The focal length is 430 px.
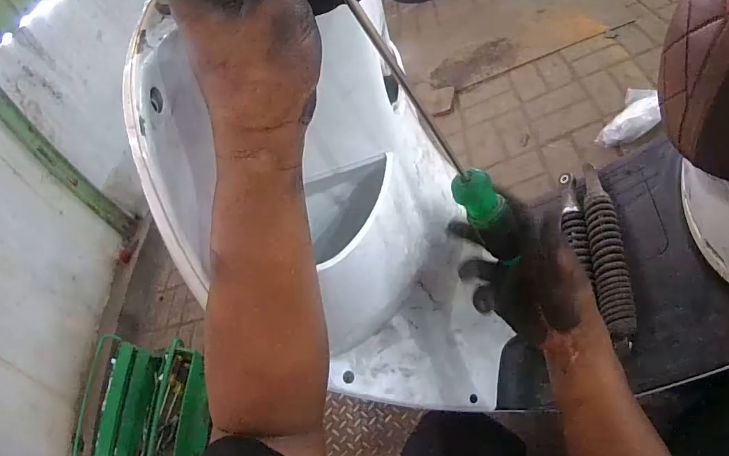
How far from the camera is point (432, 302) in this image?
0.50m

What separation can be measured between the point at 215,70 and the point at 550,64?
1.50m

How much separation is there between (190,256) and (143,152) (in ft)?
0.26

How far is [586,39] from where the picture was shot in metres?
1.35

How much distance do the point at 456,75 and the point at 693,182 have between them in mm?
1312

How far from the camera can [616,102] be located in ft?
3.61

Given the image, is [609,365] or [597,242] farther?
[597,242]

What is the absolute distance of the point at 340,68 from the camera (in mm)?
302

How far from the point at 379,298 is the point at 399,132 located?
15.0 centimetres

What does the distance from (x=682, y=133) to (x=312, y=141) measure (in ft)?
1.11

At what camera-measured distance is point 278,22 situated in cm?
16.6

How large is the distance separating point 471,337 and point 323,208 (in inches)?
11.56

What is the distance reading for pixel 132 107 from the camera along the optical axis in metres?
0.21

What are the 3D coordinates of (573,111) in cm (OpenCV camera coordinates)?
(64.3, -34.9, 118.1)

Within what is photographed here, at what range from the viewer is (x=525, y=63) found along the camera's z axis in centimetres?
146.9

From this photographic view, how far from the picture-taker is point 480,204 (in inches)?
12.14

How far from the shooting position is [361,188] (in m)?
0.42

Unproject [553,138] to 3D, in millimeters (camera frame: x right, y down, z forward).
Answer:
(570, -263, 1185)

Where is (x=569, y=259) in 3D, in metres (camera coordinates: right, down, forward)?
(0.155, 0.028, 0.303)
